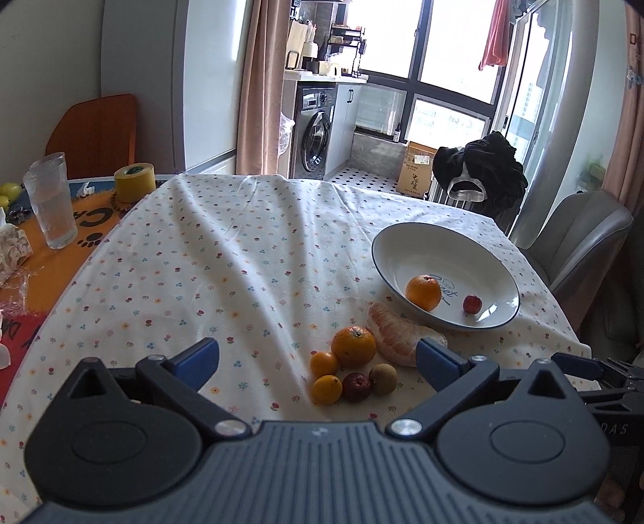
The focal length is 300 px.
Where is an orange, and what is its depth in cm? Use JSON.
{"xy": [352, 344], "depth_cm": 25.2}
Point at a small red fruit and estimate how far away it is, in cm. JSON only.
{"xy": [473, 304], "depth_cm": 32.4}
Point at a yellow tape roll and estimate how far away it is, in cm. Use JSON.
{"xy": [133, 181], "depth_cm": 43.8}
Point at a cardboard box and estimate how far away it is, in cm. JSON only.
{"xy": [414, 181], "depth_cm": 240.1}
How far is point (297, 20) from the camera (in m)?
1.32
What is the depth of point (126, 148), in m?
0.81
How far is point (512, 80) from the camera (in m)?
1.66
